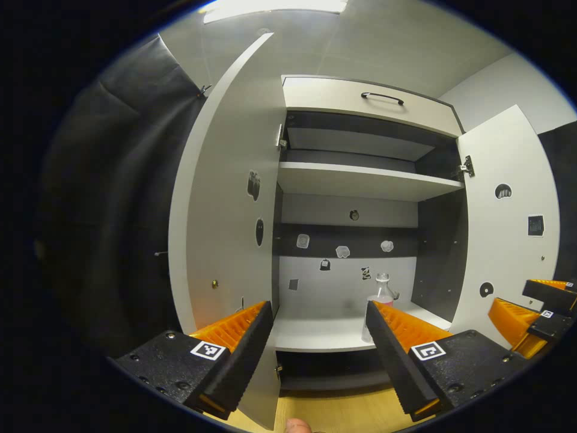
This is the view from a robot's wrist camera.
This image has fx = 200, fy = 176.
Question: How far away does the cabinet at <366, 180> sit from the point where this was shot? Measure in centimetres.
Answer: I'd say 42.7 cm.

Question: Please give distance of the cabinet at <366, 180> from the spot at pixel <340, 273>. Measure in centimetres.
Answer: 37.9 cm

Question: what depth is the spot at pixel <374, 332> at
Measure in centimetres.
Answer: 10.3 cm or so.

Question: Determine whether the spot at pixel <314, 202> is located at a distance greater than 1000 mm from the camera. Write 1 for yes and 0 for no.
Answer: 0

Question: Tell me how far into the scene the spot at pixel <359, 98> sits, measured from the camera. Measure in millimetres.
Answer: Roughly 374 mm.

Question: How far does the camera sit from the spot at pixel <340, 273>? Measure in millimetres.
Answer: It's 619 mm away.

